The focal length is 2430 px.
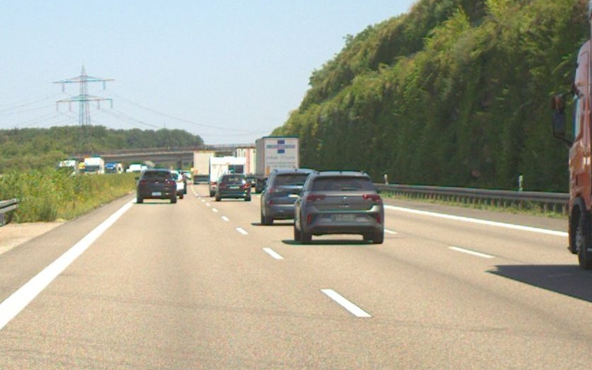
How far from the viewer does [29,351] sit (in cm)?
2036

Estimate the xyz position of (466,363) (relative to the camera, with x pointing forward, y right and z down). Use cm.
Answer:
(1930, 135, 141)

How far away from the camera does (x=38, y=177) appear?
76.9m

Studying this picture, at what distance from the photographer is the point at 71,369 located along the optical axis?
734 inches

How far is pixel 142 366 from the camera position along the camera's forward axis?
19.0 metres

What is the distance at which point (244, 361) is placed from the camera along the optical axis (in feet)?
64.1

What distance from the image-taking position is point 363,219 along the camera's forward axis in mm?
50122

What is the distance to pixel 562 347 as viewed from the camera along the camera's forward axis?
20863mm

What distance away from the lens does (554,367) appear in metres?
19.1

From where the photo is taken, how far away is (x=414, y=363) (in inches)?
761
